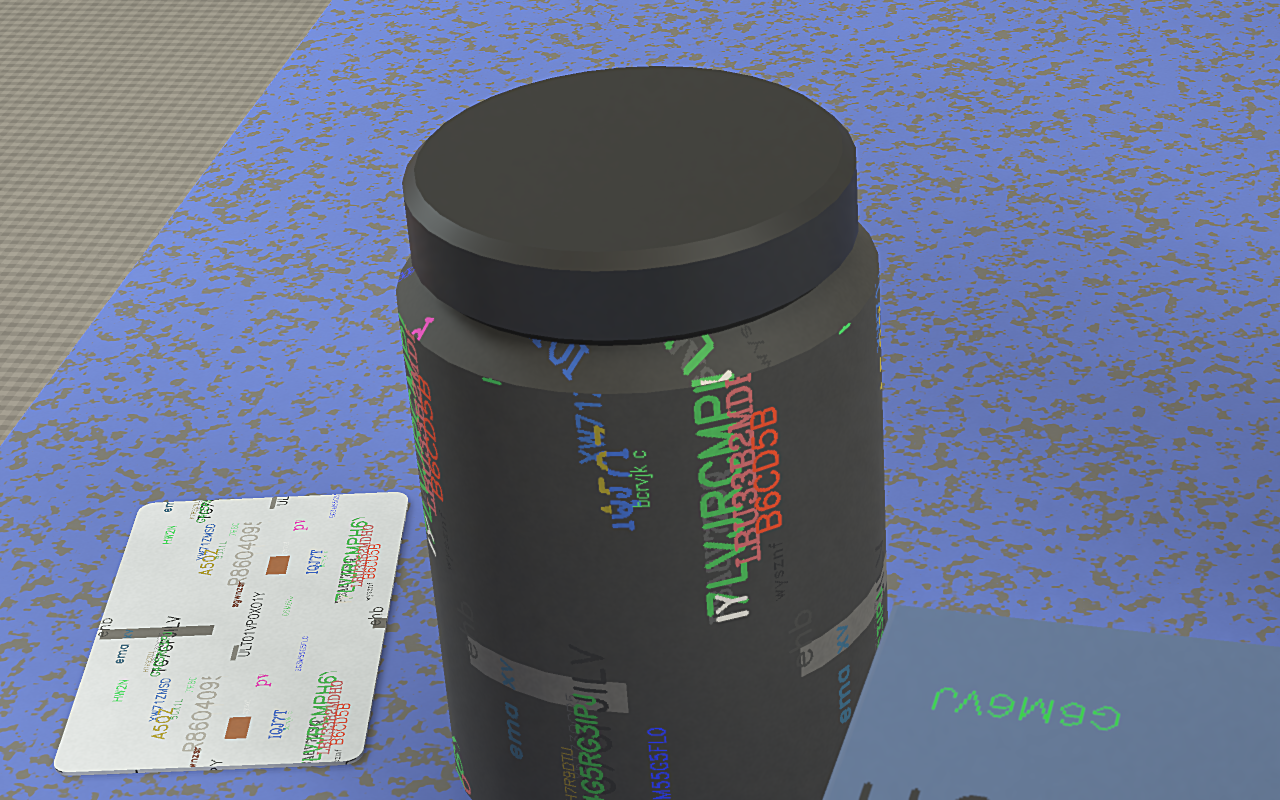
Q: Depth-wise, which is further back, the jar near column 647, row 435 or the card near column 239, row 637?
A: The card
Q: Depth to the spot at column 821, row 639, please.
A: 0.415 metres
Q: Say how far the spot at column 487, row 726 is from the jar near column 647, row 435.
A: 0.068 metres
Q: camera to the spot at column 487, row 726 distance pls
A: 0.427 metres
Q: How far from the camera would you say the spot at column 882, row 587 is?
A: 0.431 metres
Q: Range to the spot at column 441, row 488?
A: 0.410 metres
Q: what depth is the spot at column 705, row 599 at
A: 0.400 metres
